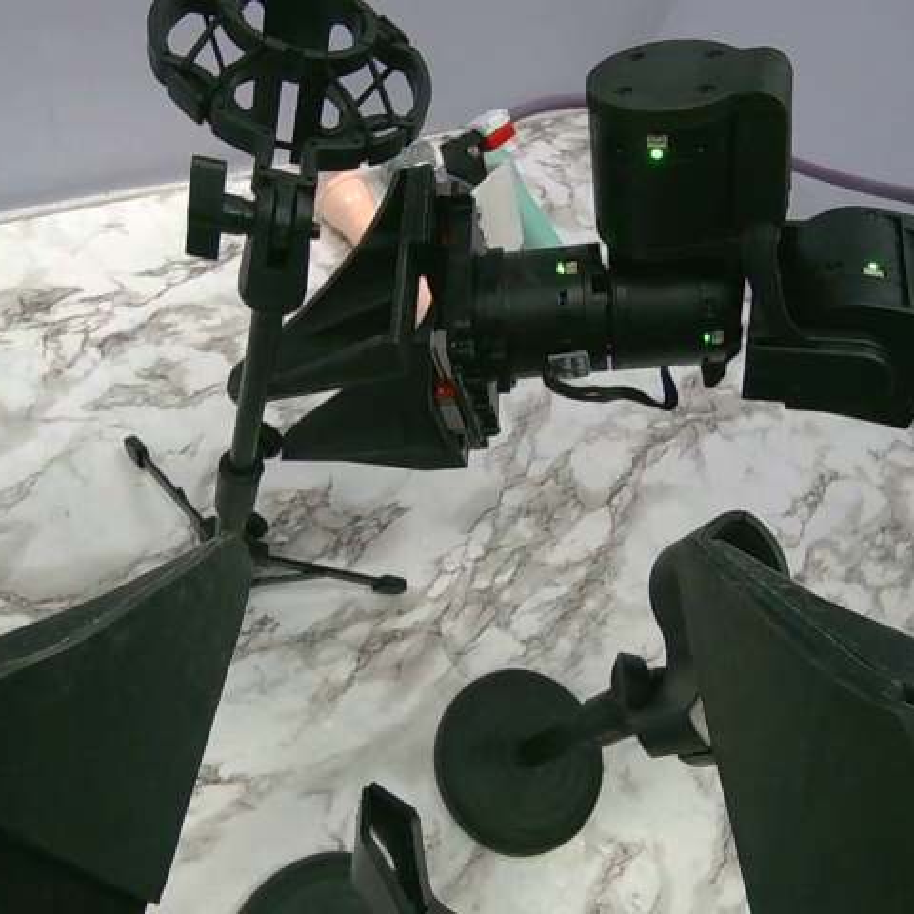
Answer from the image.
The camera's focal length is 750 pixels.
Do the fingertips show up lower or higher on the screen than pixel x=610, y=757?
Higher.
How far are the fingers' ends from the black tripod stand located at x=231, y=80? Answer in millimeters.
About 185 mm.
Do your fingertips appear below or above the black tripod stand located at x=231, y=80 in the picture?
Below.
